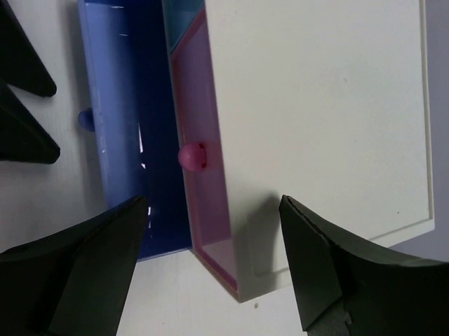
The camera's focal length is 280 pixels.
How wide is the pink knob from the gripper's point of view? Use a full sentence. The pink knob is roughly 0.7 inches across.
